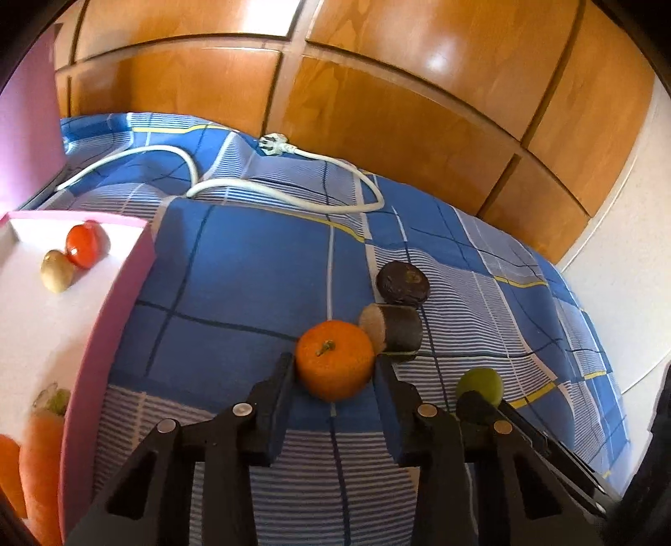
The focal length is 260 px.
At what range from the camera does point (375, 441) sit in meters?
0.115

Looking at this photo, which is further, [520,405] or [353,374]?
[520,405]

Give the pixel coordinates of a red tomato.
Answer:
[86,245]

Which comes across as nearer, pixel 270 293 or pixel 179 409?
pixel 179 409

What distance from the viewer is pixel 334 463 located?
10.2 centimetres

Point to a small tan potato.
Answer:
[57, 271]

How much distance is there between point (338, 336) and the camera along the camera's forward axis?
0.373ft

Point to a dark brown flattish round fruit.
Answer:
[401,282]

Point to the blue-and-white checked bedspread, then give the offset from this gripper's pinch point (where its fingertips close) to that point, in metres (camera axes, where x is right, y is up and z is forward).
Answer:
(252,269), offset (-0.050, 0.049, 0.026)

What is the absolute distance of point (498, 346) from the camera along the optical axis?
19.2 cm

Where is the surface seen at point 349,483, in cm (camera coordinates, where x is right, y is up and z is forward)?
(0.8, -8.9, 9.6)

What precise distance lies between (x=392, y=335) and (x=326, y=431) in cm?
5.9

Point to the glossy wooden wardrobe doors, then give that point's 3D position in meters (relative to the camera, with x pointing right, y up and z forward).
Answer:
[378, 84], at (0.058, 0.264, 0.246)

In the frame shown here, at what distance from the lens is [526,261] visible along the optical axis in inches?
13.49

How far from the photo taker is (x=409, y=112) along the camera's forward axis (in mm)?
275

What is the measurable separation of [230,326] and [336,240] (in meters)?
0.110

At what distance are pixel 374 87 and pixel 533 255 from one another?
416 millimetres

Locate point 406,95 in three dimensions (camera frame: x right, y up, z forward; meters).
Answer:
(0.097, 0.257, 0.257)

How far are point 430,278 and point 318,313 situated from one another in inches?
4.59

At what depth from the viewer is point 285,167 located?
25.5 cm

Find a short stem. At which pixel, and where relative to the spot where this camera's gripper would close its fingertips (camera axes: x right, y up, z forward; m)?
(326, 346), offset (-0.002, 0.011, -0.021)

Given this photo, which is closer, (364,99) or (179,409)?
(179,409)

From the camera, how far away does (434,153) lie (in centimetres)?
32.1
